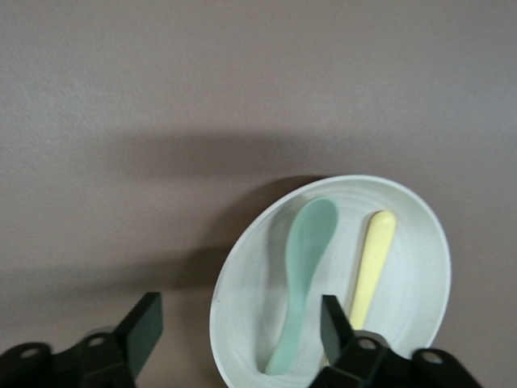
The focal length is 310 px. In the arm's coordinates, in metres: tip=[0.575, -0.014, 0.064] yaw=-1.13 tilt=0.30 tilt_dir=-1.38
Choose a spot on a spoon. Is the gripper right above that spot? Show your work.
Spoon: at (313, 228)
Going straight down, the gripper lands at: (225, 280)
Offset right in the image ~ 0.066 m
Offset up in the image ~ 0.029 m
Image right, in the arm's axes = (cos(yaw), sin(yaw)) = (cos(-1.13), sin(-1.13)) = (0.427, -0.904)
Image up, in the arm's axes = (-sin(yaw), cos(yaw)) = (0.904, 0.427)
Move = offset right * image right + offset up * image up = 0.066 * (0.427, -0.904) + 0.029 * (0.904, 0.427) = (0.054, -0.047) m
Target = tip + move = (0.575, -0.014) + (0.054, -0.047) = (0.629, -0.061) m
Length of the move = sqrt(0.054**2 + (-0.047)**2) = 0.072 m
Lined up (within 0.02 m)? 0.072 >= 0.02, so no
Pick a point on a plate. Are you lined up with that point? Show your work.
Plate: at (408, 305)
Going straight down, the gripper lands at: (225, 280)
Offset right in the image ~ 0.165 m
Offset up in the image ~ -0.055 m
Image right, in the arm's axes = (cos(yaw), sin(yaw)) = (cos(-1.13), sin(-1.13)) = (0.427, -0.904)
Image up, in the arm's axes = (-sin(yaw), cos(yaw)) = (0.904, 0.427)
Move = offset right * image right + offset up * image up = 0.165 * (0.427, -0.904) + (-0.055) * (0.904, 0.427) = (0.021, -0.173) m
Target = tip + move = (0.575, -0.014) + (0.021, -0.173) = (0.596, -0.187) m
Length of the move = sqrt(0.021**2 + (-0.173)**2) = 0.174 m
Lined up (within 0.02 m)? 0.174 >= 0.02, so no
